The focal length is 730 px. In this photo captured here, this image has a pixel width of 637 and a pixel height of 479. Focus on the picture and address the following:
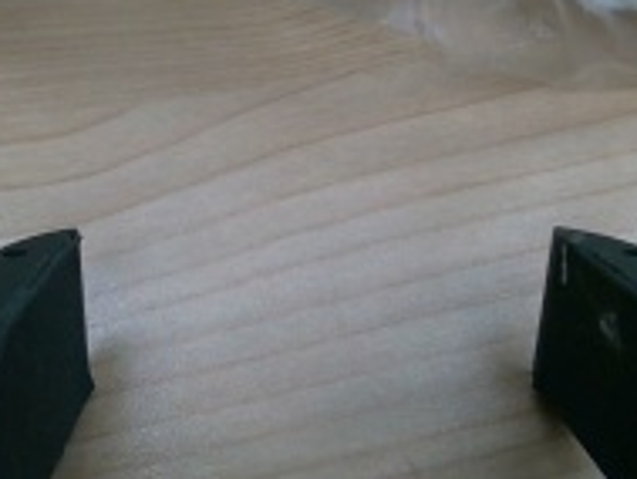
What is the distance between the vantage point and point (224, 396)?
10.5 centimetres

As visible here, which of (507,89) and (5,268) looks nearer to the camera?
(5,268)

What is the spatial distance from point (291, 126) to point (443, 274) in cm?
3.7

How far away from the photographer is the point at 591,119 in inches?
5.36

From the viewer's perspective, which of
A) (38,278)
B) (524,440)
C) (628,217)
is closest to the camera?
(38,278)

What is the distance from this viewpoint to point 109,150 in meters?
0.124

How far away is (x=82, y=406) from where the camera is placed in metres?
0.100

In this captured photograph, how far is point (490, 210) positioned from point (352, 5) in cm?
5.1

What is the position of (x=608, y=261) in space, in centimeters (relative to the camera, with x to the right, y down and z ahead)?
(3.2, 0.2, 8.4)

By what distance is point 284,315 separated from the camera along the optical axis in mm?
112

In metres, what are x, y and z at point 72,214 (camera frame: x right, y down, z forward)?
(-0.041, -0.004, 0.117)

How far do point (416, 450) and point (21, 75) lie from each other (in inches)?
3.73

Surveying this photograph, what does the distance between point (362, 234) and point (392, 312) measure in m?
0.014

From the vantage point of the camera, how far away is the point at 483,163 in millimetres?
129

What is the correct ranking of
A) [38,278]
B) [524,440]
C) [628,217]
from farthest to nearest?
[628,217], [524,440], [38,278]

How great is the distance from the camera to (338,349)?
110 mm

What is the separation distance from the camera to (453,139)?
131mm

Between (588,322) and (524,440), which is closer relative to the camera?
(588,322)

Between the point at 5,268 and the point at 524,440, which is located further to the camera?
the point at 524,440

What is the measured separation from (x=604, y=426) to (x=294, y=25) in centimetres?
9.2

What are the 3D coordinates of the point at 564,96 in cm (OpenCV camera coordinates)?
(4.4, -2.6, 13.8)

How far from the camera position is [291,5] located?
0.474ft

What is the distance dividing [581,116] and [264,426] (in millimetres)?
80
